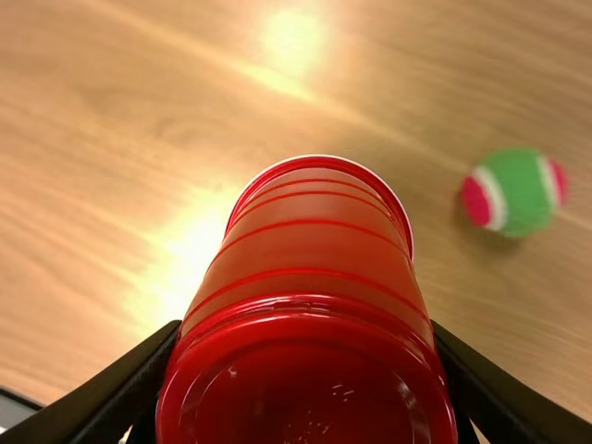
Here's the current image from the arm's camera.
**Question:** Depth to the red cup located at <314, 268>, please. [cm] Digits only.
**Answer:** 7.0

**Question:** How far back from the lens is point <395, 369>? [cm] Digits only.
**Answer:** 6.4

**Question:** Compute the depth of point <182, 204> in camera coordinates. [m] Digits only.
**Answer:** 0.305

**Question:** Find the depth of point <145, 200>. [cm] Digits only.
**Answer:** 30.6

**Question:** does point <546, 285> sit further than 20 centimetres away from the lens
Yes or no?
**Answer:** Yes.

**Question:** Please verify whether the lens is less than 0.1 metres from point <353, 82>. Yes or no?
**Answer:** No.

